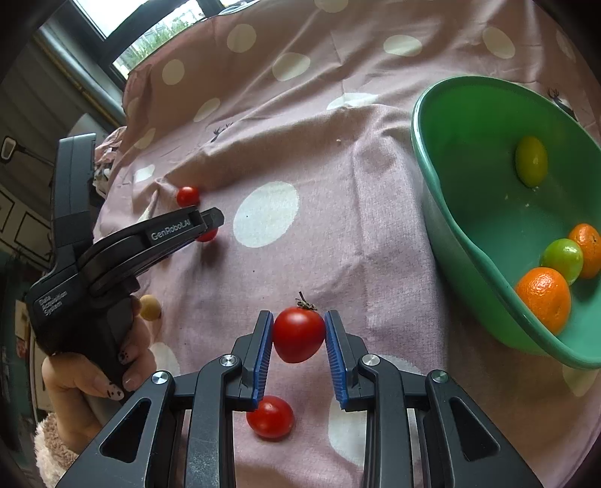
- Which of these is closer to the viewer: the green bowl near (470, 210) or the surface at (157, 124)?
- The green bowl near (470, 210)
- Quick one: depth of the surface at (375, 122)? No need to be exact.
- 0.17 m
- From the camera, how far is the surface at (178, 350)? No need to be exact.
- 0.18 m
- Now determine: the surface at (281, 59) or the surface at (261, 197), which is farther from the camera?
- The surface at (281, 59)
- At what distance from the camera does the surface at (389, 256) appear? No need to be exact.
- 0.13 m
